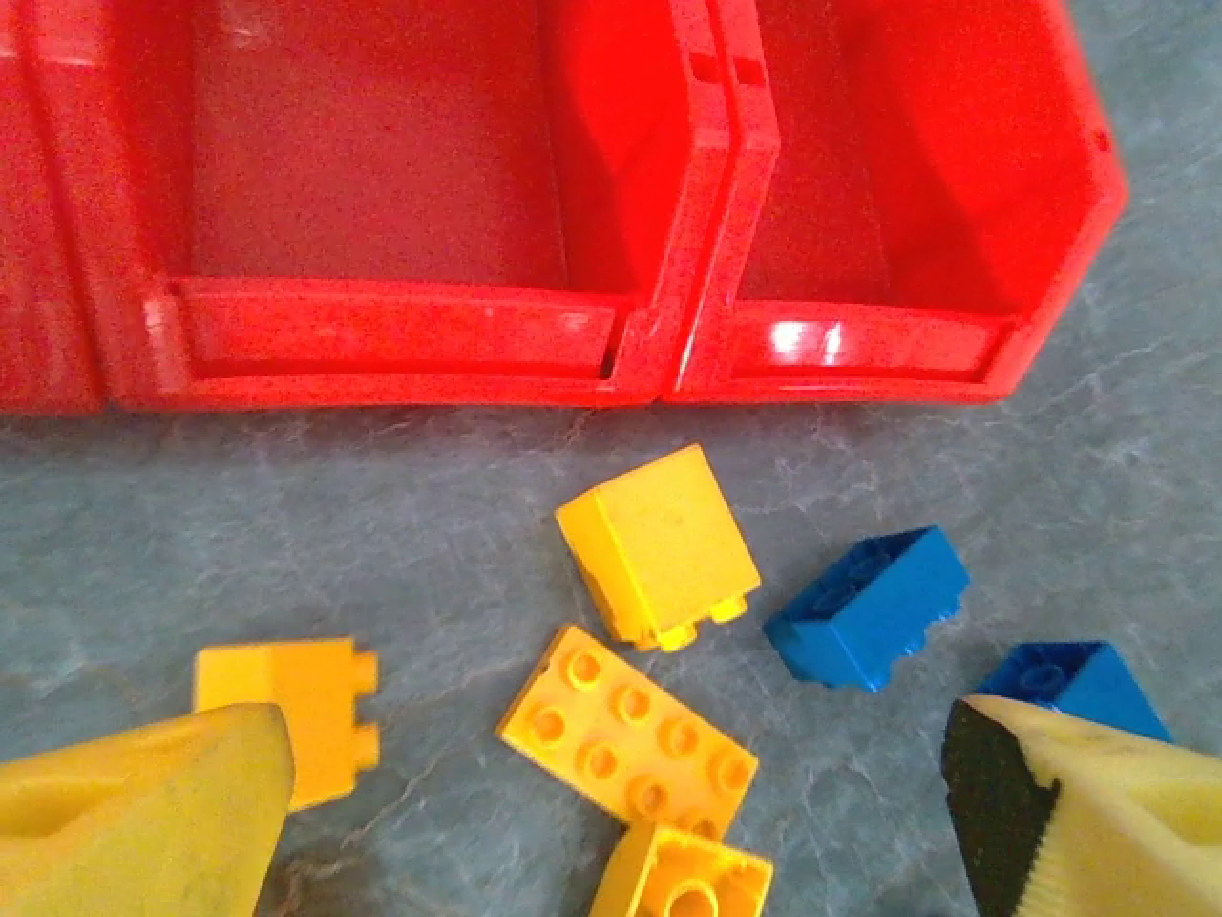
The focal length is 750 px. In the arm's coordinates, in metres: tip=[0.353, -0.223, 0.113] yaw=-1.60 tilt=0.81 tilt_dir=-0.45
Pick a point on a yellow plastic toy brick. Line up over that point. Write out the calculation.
Yellow plastic toy brick: pixel (655, 539)
Where the gripper would land: (454, 706)
Gap right in the picture ≈ 0.040 m
Gap up in the picture ≈ 0.038 m
Picture right, in the arm's axes = (cos(yaw), sin(yaw)) = (cos(-1.60), sin(-1.60)) = (-0.029, -1.000)
Picture up, in the arm's axes = (-sin(yaw), cos(yaw)) = (1.000, -0.029)
Move = gap right × picture right + gap up × picture up = 0.040 × (-0.029, -1.000) + 0.038 × (1.000, -0.029) = (0.037, -0.041) m
New position = tip + move = (0.353, -0.223) + (0.037, -0.041) = (0.390, -0.264) m
Length of the move = √(0.037² + (-0.041)²) = 0.055 m
Already lined up (within 0.02 m)? 0.055 ≥ 0.02, so no
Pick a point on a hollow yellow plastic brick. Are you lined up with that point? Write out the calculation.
Hollow yellow plastic brick: pixel (312, 679)
Where the gripper would land: (454, 706)
Gap right in the picture ≈ -0.034 m
Gap up in the picture ≈ 0.007 m
Picture right, in the arm's axes = (cos(yaw), sin(yaw)) = (cos(-1.60), sin(-1.60)) = (-0.029, -1.000)
Picture up, in the arm's axes = (-sin(yaw), cos(yaw)) = (1.000, -0.029)
Move = gap right × picture right + gap up × picture up = -0.034 × (-0.029, -1.000) + 0.007 × (1.000, -0.029) = (0.008, 0.034) m
New position = tip + move = (0.353, -0.223) + (0.008, 0.034) = (0.361, -0.189) m
Length of the move = √(0.008² + 0.034²) = 0.035 m
Lined up (within 0.02 m)? 0.035 ≥ 0.02, so no
